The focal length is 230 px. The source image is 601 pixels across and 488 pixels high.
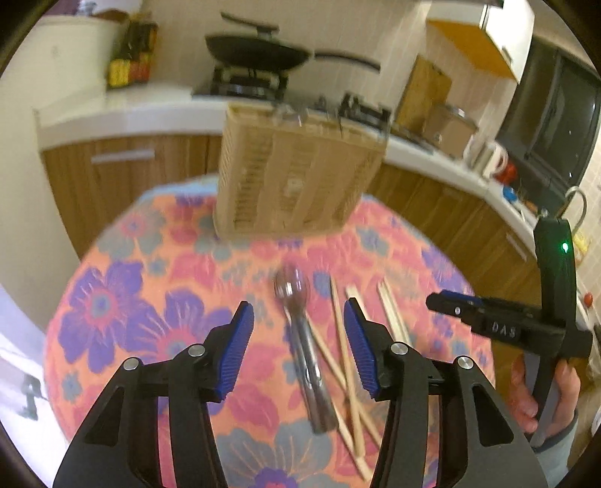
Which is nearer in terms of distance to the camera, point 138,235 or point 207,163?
point 138,235

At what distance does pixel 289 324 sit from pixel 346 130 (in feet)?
0.832

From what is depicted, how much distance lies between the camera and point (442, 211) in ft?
2.526

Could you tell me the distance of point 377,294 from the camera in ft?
0.914

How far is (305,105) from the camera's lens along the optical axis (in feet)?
1.607

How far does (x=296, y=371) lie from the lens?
18.5 cm

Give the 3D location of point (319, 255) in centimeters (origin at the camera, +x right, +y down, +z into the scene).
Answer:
(2.6, 0.8, 29.7)

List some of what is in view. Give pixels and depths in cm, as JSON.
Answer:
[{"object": "floral tablecloth", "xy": [113, 300], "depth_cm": 16.6}, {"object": "holder", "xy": [297, 173], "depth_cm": 22.9}, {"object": "spoon", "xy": [301, 330], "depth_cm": 21.1}]

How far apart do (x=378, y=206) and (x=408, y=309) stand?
0.782 ft

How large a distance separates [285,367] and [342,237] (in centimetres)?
21.1

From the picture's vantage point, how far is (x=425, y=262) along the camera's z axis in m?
0.363

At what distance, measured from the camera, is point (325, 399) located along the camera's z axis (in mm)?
168

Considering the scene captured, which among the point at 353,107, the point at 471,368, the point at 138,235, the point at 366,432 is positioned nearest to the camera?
the point at 471,368

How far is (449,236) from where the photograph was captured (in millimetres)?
934

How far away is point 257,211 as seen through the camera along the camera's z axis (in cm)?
25.3

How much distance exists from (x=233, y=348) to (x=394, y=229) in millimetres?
383

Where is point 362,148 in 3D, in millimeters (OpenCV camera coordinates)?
(70, -111, 233)

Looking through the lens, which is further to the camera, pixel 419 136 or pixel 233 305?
pixel 419 136
